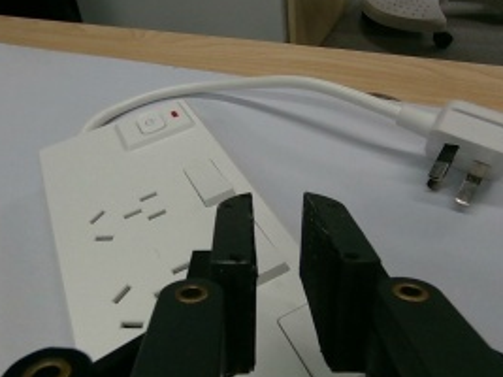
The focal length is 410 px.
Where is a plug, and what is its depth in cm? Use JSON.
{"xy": [477, 136], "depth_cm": 17.1}
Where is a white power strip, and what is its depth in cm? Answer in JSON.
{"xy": [142, 176], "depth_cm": 19.1}
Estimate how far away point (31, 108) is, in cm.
30.2
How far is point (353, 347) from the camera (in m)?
0.080
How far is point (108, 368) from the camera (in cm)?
6.4
